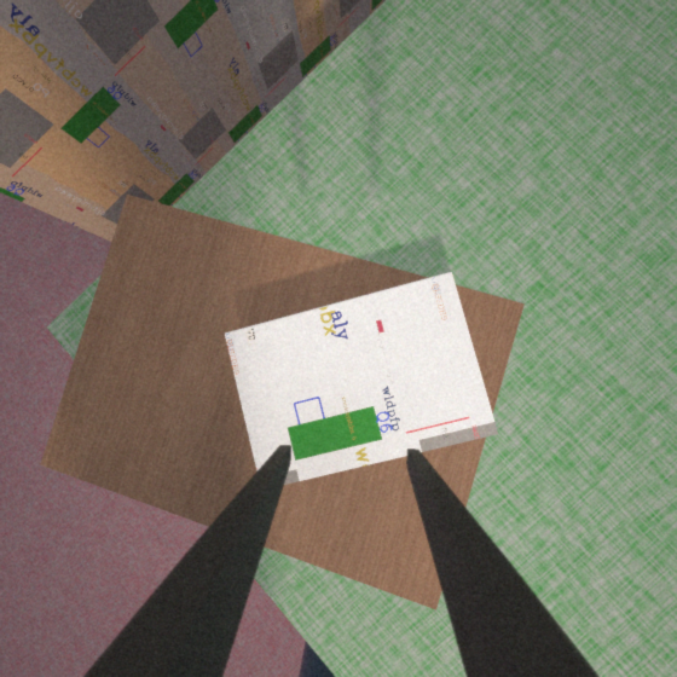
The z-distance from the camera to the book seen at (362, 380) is 22 cm.
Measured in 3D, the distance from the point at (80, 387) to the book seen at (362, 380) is 26 cm.
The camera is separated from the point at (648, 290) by 25 cm.
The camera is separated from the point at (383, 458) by 22 cm.
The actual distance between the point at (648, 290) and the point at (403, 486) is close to 26 cm.
